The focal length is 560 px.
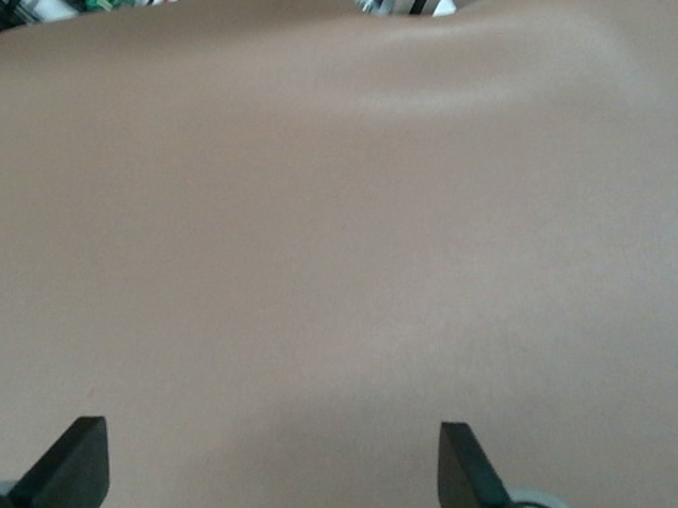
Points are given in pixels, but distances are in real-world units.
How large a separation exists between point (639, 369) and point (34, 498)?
34.9 centimetres

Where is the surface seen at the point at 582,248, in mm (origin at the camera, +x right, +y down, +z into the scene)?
(161, -4, 379)

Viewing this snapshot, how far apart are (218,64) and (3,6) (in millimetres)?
139

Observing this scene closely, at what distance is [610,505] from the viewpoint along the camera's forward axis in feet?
1.05

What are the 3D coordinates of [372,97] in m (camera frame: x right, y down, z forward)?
(0.022, -0.107, 0.384)

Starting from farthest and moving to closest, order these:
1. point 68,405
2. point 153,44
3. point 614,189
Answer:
point 614,189 > point 153,44 > point 68,405

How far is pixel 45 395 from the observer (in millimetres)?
275

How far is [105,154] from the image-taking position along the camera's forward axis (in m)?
0.33

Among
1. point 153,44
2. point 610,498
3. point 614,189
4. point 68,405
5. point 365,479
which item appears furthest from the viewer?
point 614,189

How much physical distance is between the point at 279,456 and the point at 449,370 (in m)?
0.11

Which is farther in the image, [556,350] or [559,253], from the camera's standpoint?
[559,253]

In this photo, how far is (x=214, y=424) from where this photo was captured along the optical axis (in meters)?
0.29

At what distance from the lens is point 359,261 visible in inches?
13.34

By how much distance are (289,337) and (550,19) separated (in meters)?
0.34

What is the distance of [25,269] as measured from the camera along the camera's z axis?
11.54 inches

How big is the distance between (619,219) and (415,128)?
0.504 ft

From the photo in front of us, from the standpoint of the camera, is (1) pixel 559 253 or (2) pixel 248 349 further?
(1) pixel 559 253

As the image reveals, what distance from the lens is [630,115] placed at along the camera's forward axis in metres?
0.43

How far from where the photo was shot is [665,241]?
1.304ft

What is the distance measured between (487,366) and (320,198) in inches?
5.54

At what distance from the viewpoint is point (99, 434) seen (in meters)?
0.14

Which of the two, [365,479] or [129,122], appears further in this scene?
[129,122]

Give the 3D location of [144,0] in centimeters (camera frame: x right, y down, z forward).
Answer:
(-13.8, -17.9, 38.5)
